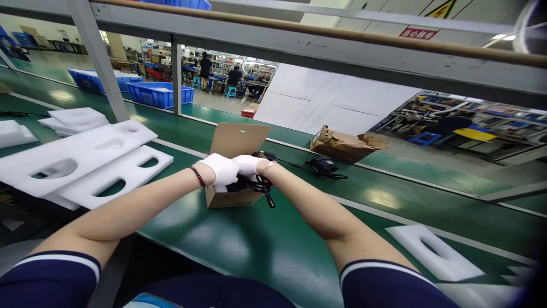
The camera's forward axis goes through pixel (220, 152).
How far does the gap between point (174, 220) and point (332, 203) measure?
49.3 centimetres

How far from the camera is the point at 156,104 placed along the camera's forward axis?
3.588ft

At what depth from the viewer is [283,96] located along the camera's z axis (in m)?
1.623

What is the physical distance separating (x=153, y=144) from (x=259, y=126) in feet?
1.757

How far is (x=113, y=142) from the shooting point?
1.574 feet

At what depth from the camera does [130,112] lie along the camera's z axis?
1161 mm

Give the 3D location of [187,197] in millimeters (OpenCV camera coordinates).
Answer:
(-123, 225, 495)

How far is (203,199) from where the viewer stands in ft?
1.714

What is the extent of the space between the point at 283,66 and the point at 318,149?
4.493 ft

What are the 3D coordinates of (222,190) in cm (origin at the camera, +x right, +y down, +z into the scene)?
(0.4, 13.4, 34.8)

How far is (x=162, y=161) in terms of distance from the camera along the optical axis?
0.522m

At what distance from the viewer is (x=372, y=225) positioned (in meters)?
0.486

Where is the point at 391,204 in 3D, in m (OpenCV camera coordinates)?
(0.796, 0.326, 0.617)

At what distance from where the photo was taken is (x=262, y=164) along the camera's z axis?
307 millimetres

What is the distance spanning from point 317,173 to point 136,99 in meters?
1.470

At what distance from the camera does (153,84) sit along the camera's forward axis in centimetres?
126.0
